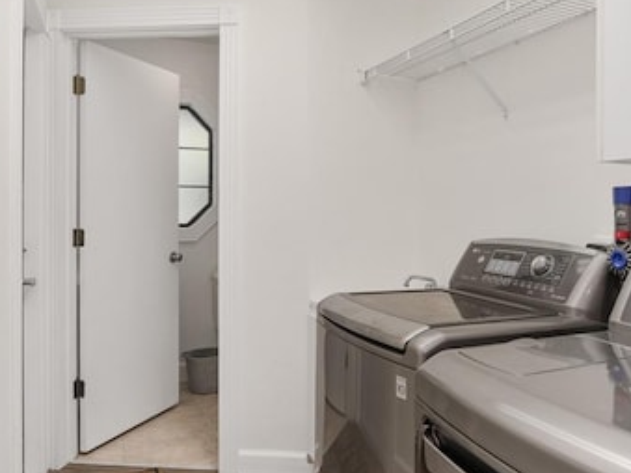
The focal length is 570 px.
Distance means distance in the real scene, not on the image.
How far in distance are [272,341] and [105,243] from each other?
1.06m

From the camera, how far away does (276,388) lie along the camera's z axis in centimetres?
267

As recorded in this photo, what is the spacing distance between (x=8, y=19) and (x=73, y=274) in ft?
4.83

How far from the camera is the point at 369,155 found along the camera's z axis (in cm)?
270

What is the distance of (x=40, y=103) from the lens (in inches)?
106

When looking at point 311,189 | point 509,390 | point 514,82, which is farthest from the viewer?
point 311,189

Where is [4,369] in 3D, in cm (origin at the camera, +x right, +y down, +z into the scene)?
(-86, 37, 169)

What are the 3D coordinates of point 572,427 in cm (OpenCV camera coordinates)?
(35, 26, 75)

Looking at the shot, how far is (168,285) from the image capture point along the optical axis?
3.50 m

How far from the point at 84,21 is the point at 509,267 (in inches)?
87.3

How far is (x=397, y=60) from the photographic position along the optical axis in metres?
2.38

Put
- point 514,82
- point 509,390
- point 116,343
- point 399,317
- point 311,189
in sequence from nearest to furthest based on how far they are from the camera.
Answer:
point 509,390 → point 399,317 → point 514,82 → point 311,189 → point 116,343

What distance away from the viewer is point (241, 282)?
8.76 feet

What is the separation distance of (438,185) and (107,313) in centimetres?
181

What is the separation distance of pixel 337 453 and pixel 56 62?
2211mm

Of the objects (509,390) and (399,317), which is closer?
(509,390)

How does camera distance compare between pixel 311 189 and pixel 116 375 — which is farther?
pixel 116 375

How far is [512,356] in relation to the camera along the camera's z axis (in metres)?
1.10

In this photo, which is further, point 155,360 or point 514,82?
point 155,360

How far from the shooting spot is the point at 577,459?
70 cm

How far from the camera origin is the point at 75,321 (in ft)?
9.68

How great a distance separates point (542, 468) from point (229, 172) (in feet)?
6.90

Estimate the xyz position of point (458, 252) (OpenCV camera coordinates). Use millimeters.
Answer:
(629, 68, 2438)
